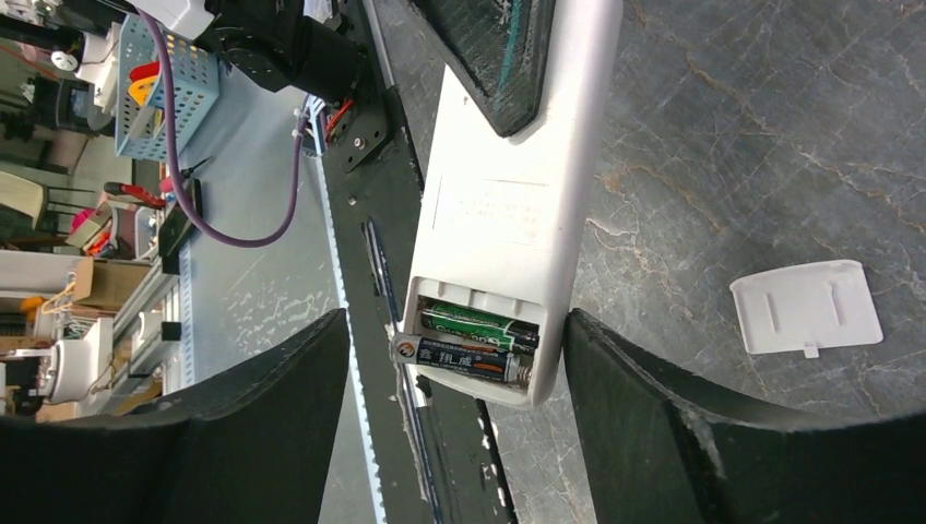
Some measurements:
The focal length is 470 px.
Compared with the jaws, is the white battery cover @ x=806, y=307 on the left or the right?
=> Right
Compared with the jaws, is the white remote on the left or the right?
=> Right
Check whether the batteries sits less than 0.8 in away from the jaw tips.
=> Yes
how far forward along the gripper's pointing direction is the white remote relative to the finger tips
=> About 1.1 in
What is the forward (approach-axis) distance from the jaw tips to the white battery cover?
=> About 1.3 in
